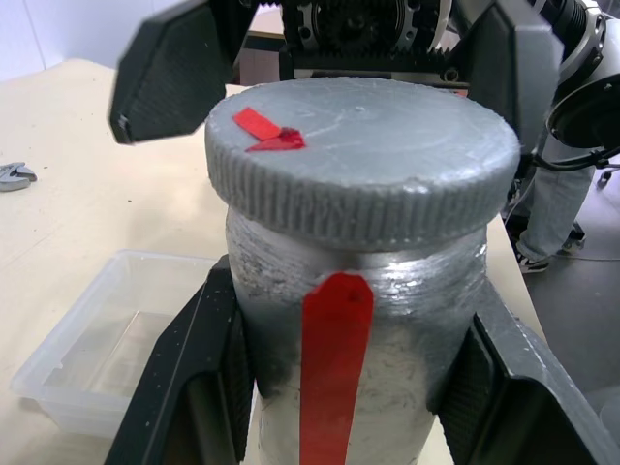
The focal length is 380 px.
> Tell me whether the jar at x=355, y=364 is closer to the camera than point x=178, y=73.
yes
